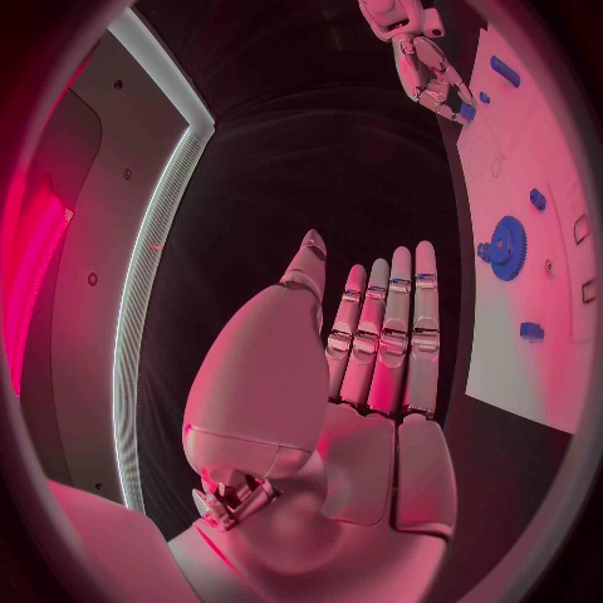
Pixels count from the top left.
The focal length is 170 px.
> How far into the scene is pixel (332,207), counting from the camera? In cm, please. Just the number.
57.6
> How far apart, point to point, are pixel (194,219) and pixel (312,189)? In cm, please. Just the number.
74.1
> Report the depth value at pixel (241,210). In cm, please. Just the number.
72.8
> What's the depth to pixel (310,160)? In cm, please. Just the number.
65.1
